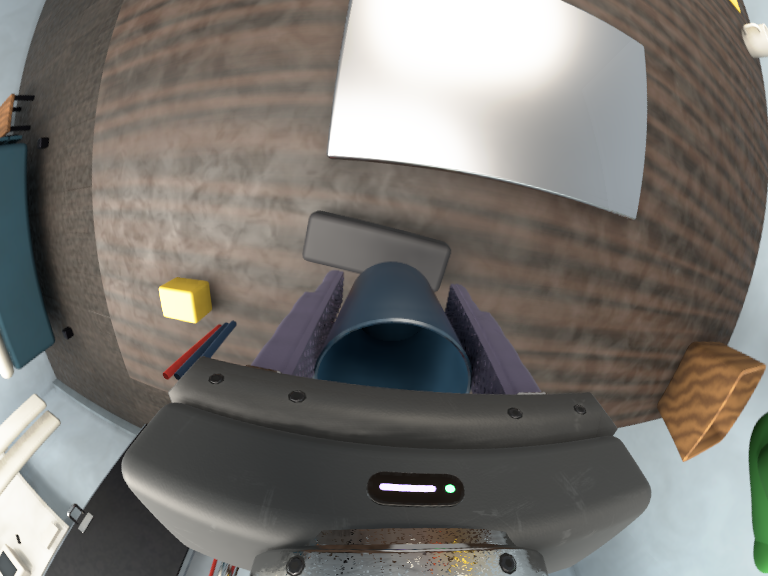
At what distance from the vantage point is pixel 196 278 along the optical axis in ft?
1.258

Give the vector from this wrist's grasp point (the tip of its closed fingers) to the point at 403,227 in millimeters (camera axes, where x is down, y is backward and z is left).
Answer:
(-77, -144, -15)

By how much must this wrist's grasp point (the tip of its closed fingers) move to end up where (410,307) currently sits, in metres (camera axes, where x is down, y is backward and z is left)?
(0.005, 0.077, -0.004)

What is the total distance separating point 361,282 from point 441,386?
8.1 centimetres

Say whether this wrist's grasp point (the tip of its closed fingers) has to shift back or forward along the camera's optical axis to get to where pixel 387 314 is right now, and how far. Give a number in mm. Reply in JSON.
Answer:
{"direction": "back", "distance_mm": 86}

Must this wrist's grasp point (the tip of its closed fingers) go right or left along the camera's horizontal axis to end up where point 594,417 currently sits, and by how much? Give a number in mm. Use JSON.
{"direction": "right", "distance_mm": 55}

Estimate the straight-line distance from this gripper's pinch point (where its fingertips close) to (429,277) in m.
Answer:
0.137

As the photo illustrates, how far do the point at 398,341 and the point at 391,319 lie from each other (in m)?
0.117

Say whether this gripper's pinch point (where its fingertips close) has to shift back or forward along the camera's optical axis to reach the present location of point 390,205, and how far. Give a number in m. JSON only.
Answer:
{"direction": "forward", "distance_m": 0.135}

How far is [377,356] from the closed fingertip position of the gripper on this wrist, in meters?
0.049

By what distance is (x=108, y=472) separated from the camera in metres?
1.118

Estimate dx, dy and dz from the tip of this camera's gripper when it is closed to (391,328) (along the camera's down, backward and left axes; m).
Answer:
(0.028, -0.020, 0.002)

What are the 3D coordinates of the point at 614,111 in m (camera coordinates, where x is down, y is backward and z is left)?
(-0.239, -0.257, -0.312)

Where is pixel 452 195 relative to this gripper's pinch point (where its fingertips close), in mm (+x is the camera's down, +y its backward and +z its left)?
(-115, -128, -75)

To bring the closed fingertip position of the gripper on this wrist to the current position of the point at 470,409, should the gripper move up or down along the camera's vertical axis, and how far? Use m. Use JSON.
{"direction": "down", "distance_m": 0.029}

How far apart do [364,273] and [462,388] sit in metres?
0.107

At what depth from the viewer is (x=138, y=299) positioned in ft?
1.317

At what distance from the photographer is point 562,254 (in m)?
0.355

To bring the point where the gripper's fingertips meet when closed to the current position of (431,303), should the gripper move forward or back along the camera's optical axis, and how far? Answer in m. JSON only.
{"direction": "back", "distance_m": 0.057}

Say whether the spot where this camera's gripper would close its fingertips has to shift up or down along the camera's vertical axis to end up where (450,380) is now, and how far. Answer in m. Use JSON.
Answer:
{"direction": "down", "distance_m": 0.048}
